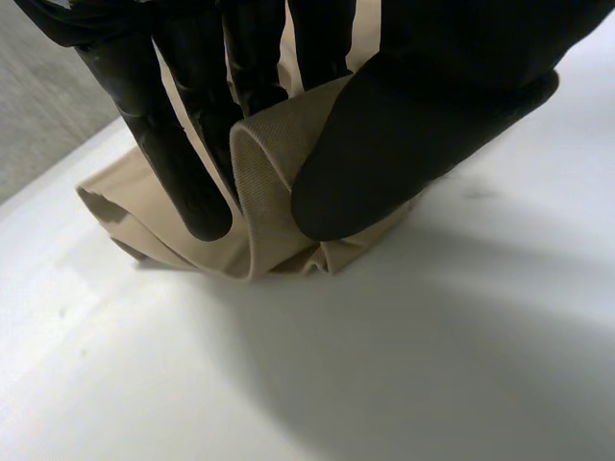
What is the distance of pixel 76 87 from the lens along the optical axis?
60.7 cm

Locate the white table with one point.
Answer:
[405,384]

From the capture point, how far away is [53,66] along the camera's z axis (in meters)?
0.582

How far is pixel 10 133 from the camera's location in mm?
563

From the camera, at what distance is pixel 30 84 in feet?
1.865

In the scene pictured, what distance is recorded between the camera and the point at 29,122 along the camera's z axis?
576 mm

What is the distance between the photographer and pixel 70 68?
1.959ft

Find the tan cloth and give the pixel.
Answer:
(273, 159)

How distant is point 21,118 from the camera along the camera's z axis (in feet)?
1.867
